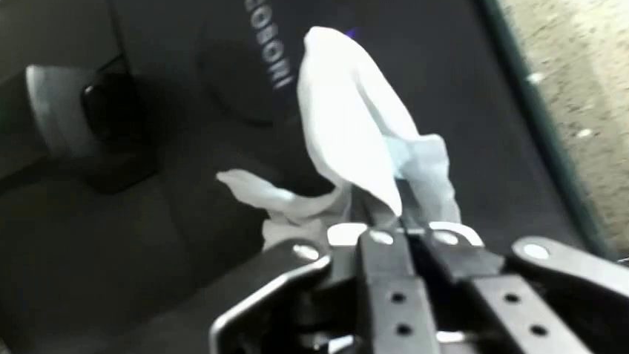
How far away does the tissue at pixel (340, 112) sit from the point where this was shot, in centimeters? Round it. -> 15 centimeters
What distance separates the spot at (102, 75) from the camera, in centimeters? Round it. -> 20 centimeters
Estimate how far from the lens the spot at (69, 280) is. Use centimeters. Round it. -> 24 centimeters
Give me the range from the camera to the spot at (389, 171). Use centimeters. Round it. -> 16 centimeters
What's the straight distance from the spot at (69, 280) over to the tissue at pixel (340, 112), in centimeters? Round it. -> 16 centimeters
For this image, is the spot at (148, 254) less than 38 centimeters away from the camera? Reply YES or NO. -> YES
